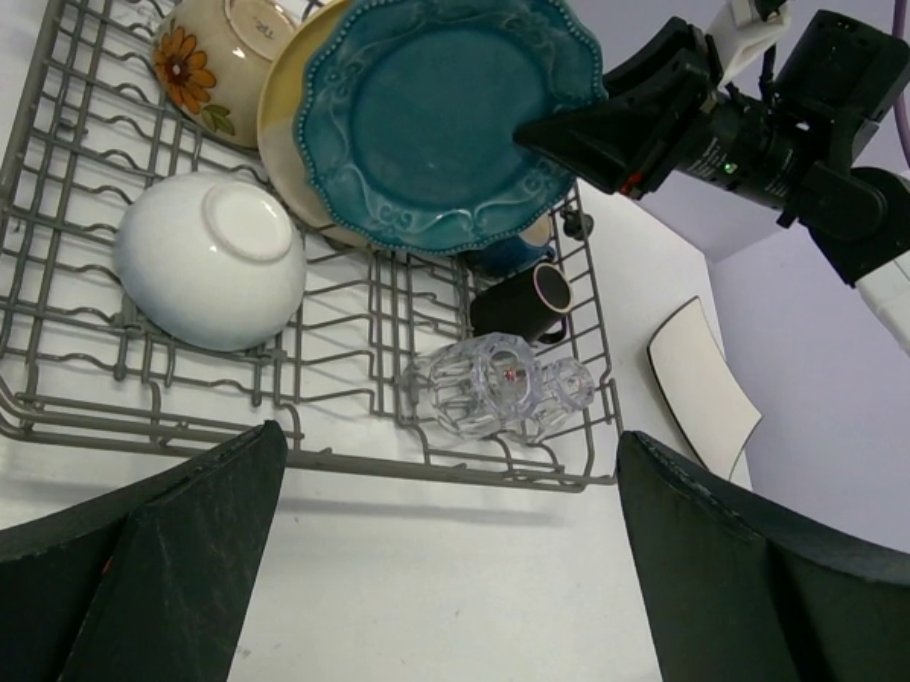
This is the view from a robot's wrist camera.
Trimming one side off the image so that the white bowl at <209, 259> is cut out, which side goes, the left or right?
Left.

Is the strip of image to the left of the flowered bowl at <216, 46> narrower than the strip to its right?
Yes.

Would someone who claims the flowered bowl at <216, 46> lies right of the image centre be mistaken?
Yes.

